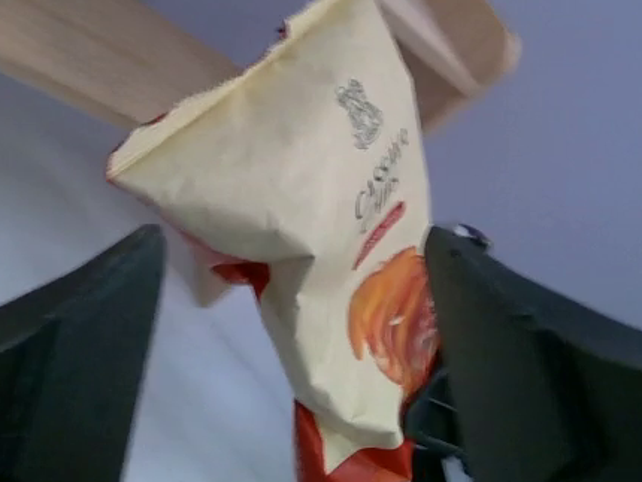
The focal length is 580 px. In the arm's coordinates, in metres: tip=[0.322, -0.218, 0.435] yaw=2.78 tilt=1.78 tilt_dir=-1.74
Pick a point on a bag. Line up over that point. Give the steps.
Bag: pixel (288, 172)
Spot straight below the gripper: below the image
Gap right in the image ≈ 0.004 m
Gap up in the image ≈ 0.045 m
Image right, in the arm's axes = (cos(yaw), sin(yaw)) = (cos(2.78), sin(2.78)) = (-0.935, 0.354)
Image up, in the arm's axes = (-sin(yaw), cos(yaw)) = (-0.354, -0.935)
Move = gap right × image right + gap up × image up = 0.004 × (-0.935, 0.354) + 0.045 × (-0.354, -0.935) = (-0.020, -0.041) m
Goal = tip + move = (0.322, -0.218) + (-0.020, -0.041) = (0.302, -0.259) m
Length of the move = √((-0.020)² + (-0.041)²) = 0.046 m
Lined up already (within 0.02 m)? 0.046 ≥ 0.02, so no
